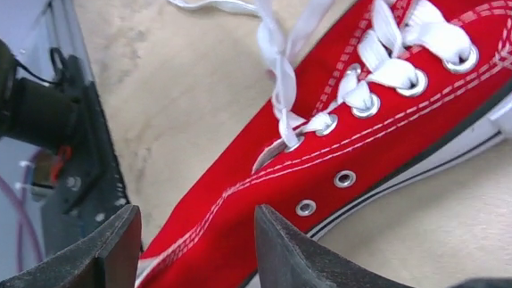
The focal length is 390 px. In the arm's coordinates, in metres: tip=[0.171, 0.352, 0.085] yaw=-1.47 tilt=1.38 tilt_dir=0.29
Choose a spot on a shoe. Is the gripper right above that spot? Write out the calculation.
Shoe: pixel (433, 75)
Where the gripper would land: (215, 218)
Gap right in the picture ≈ 0.084 m
Gap up in the picture ≈ 0.034 m
Picture right, in the arm's axes = (cos(yaw), sin(yaw)) = (cos(-1.47), sin(-1.47)) = (0.101, -0.995)
Picture up, in the arm's axes = (-sin(yaw), cos(yaw)) = (0.995, 0.101)
Move = gap right · picture right + gap up · picture up = 0.084 · (0.101, -0.995) + 0.034 · (0.995, 0.101) = (0.042, -0.080) m
New position = tip + move = (0.171, 0.352) + (0.042, -0.080) = (0.213, 0.272) m
Length of the move = √(0.042² + (-0.080)²) = 0.090 m
Lined up (within 0.02 m)? 0.090 ≥ 0.02, so no
